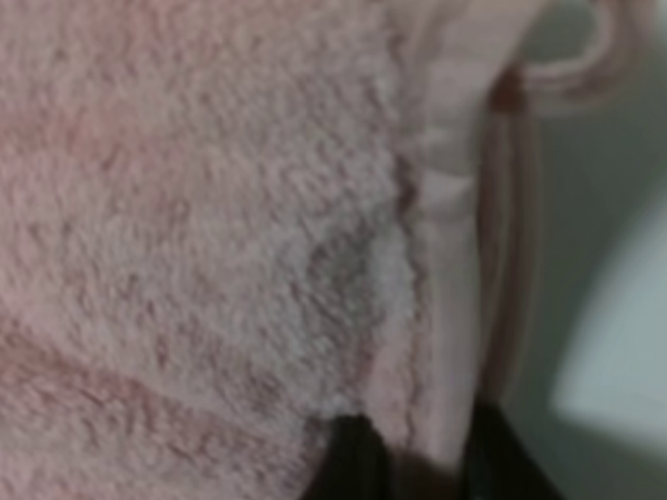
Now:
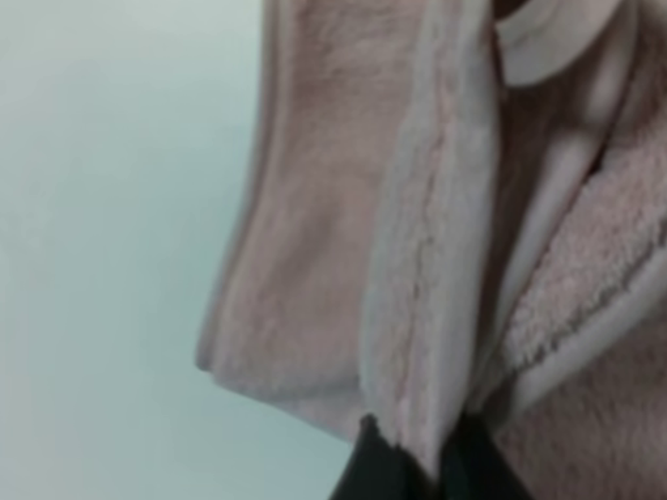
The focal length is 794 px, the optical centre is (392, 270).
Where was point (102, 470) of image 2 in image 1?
out of view
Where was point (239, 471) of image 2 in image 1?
out of view
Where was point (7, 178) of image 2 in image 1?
out of view
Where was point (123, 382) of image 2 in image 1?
out of view
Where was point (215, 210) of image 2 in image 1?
out of view
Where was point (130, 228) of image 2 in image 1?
out of view
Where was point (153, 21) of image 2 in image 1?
out of view
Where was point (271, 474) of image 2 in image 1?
out of view
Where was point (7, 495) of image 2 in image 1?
out of view
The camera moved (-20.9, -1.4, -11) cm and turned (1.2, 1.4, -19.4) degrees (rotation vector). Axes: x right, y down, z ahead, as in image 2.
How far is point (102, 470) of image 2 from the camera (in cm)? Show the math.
Match in image 1: out of view, so can't triangulate
Depth by eye: about 29.7 cm
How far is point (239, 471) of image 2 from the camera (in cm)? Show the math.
Match in image 1: out of view, so can't triangulate
Depth by eye: about 28.3 cm
